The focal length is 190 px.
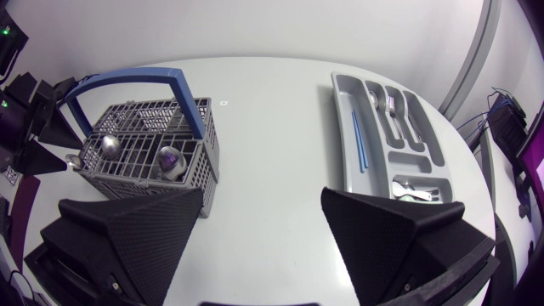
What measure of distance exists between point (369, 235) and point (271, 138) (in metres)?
0.327

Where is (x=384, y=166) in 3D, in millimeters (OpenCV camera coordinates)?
(219, 42, 302)

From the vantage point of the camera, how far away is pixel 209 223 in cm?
27.5

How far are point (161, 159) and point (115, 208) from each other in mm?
141

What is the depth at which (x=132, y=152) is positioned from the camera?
0.212m

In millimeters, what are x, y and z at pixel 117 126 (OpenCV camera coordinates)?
(-232, -27, 242)

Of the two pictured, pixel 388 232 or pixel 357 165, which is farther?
pixel 357 165

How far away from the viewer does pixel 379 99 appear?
1.480 ft

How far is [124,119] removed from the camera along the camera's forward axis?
25.2 cm

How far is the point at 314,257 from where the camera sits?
0.796ft

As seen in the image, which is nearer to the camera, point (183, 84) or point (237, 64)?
point (183, 84)

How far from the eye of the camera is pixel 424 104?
19.86 inches

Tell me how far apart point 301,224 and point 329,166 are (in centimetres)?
12.6

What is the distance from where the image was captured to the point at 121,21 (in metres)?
0.473

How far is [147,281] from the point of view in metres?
0.051

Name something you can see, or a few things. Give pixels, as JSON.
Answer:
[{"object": "grey compartmented drawer organizer", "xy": [342, 106]}]

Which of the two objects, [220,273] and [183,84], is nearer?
[183,84]

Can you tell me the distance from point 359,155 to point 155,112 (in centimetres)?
38.5
